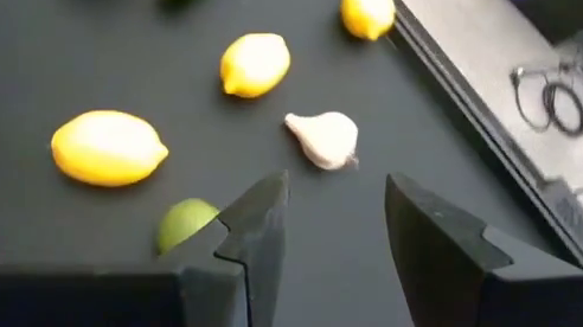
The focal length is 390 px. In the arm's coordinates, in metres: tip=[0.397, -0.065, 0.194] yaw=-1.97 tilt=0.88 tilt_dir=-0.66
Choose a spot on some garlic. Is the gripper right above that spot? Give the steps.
Garlic: at (324, 130)
Where the gripper would land: (236, 267)
Offset right in the image ≈ 0.060 m
Offset up in the image ≈ 0.107 m
Image right, in the arm's axes = (cos(yaw), sin(yaw)) = (cos(-1.97), sin(-1.97)) = (-0.389, -0.921)
Image up, in the arm's axes = (-sin(yaw), cos(yaw)) = (0.921, -0.389)
Move = offset right × image right + offset up × image up = 0.060 × (-0.389, -0.921) + 0.107 × (0.921, -0.389) = (0.075, -0.097) m
New position = tip + move = (0.397, -0.065) + (0.075, -0.097) = (0.472, -0.162) m
Distance to move = √(0.075² + (-0.097)²) = 0.123 m
Lined up (within 0.02 m)? 0.123 ≥ 0.02, so no
